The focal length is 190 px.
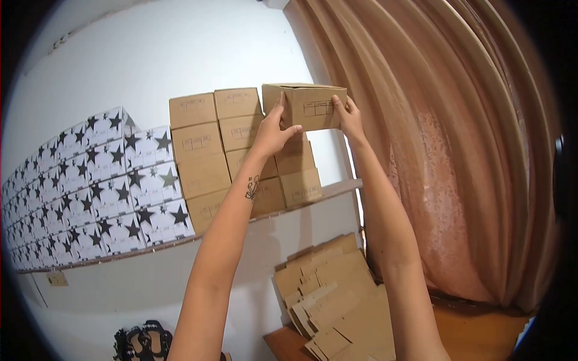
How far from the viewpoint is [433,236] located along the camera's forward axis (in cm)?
55.8

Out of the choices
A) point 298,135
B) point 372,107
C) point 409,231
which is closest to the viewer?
point 409,231

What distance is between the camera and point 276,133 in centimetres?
33.6

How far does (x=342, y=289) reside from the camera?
0.80m

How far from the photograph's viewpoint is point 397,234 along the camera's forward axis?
23.0 centimetres

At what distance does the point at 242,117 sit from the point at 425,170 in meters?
0.69

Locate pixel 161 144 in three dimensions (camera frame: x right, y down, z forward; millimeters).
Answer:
(-327, -97, 412)

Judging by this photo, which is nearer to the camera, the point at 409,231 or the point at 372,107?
the point at 409,231

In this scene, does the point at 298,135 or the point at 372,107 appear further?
the point at 372,107

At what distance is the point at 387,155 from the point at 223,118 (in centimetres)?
70.3

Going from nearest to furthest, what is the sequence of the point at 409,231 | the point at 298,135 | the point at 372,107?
the point at 409,231, the point at 298,135, the point at 372,107

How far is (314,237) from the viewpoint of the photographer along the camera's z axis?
92.8 centimetres

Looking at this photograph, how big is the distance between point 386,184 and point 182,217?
1.556 ft

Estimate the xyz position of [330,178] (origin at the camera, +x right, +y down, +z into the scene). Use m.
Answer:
(0.256, -0.018, 1.001)

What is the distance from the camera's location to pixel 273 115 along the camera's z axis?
0.35m

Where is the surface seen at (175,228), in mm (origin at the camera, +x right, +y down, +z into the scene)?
(-287, 125, 419)

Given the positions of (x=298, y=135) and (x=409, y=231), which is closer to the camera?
(x=409, y=231)

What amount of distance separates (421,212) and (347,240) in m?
0.48

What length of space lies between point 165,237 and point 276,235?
1.758 ft

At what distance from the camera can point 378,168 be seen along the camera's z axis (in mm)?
299

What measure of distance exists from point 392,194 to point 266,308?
2.814 feet

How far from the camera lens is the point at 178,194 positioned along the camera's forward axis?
16.85 inches

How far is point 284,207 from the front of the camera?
0.56 m
